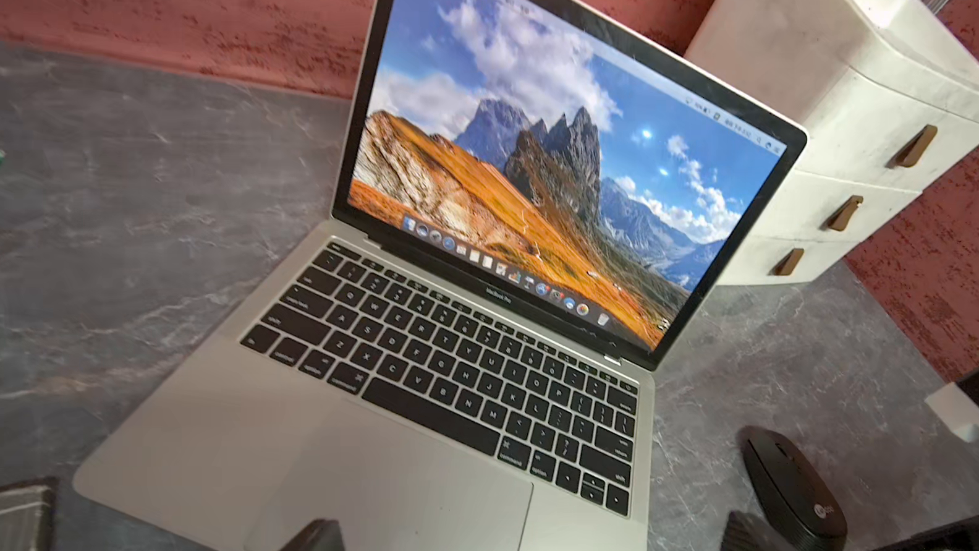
**To approach the laptop from its side facing toward the gripper, should you come in from the right or left, in the camera's view?**
right

**Relative to the laptop, which way, right or left in the camera view, is the gripper's sideways misalignment?**
right

